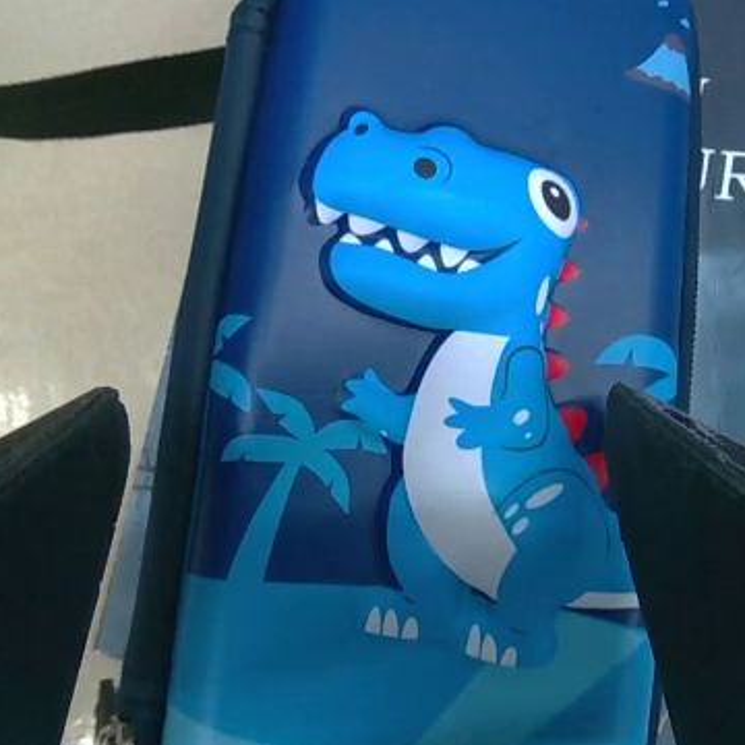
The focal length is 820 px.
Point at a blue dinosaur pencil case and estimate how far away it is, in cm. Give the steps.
Pixel: (445, 234)
Edges: (178, 314), (689, 362)
Apparent size = sqrt((689 - 178)**2 + (362 - 314)**2) = 513 px
Physical size ~ 10.1 cm
Depth = focal length * physical size / apparent size = 820 * 10.1 / 513 = 16.1 cm
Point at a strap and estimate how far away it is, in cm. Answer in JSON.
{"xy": [152, 94], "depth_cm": 27.5}
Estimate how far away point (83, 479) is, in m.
0.124
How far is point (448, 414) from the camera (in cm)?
14.7
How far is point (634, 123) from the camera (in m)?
0.163
